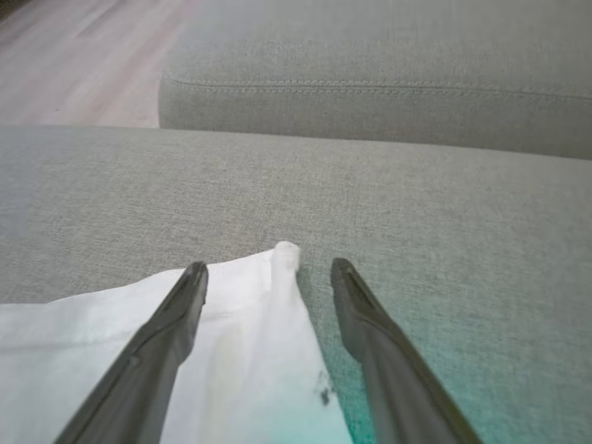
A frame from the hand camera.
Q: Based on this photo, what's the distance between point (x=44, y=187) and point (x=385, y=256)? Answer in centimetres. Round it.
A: 21 cm
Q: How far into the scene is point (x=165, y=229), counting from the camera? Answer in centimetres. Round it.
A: 15 cm
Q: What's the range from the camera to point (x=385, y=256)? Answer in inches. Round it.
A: 5 in
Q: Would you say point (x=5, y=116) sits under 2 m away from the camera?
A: Yes
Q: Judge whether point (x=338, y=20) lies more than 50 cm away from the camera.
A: No
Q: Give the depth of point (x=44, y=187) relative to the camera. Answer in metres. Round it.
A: 0.18 m
